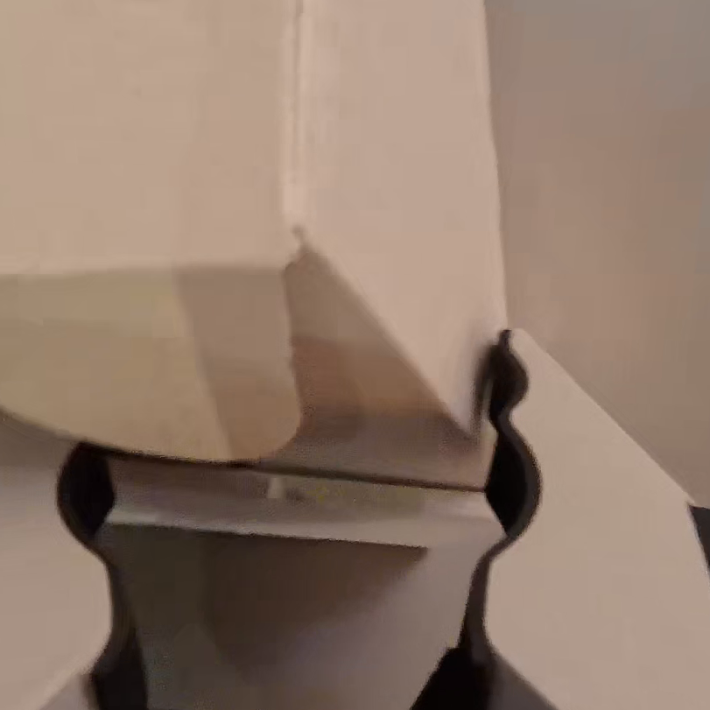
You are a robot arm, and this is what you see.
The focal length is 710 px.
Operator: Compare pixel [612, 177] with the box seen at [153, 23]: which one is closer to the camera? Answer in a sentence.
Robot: Of pixel [612, 177] and the box seen at [153, 23], the lower depth value goes to the box seen at [153, 23].
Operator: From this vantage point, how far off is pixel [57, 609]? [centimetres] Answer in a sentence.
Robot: From where the picture was taken, pixel [57, 609] is about 7.1 centimeters away.
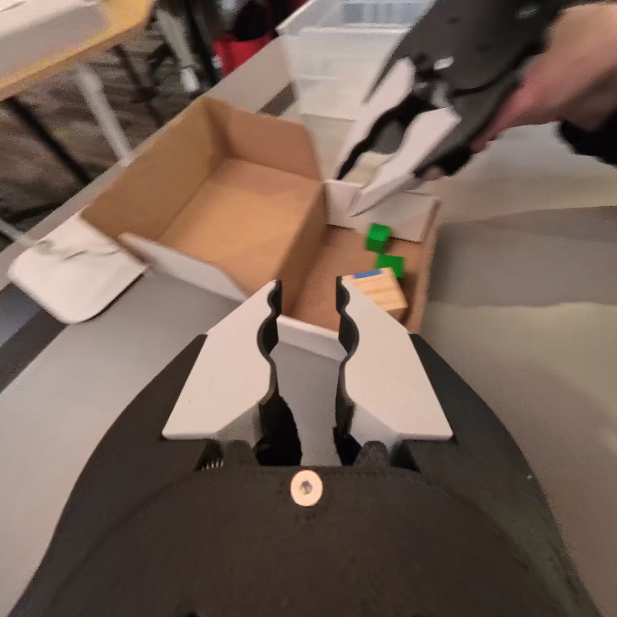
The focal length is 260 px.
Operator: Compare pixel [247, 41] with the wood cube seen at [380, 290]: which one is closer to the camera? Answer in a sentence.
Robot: Of pixel [247, 41] and the wood cube seen at [380, 290], the lower depth value goes to the wood cube seen at [380, 290].
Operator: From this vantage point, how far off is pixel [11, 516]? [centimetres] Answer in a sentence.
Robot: From where the picture was taken, pixel [11, 516] is about 19.0 centimeters away.
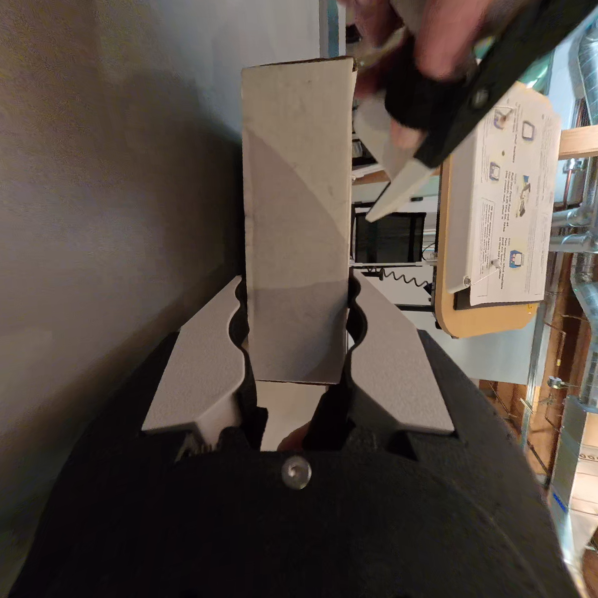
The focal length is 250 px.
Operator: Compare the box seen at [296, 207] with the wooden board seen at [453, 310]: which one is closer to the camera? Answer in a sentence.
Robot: Of the box seen at [296, 207] and the wooden board seen at [453, 310], the lower depth value goes to the box.
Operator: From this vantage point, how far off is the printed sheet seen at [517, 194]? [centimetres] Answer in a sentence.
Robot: From where the picture was taken, the printed sheet seen at [517, 194] is about 35.5 centimeters away.
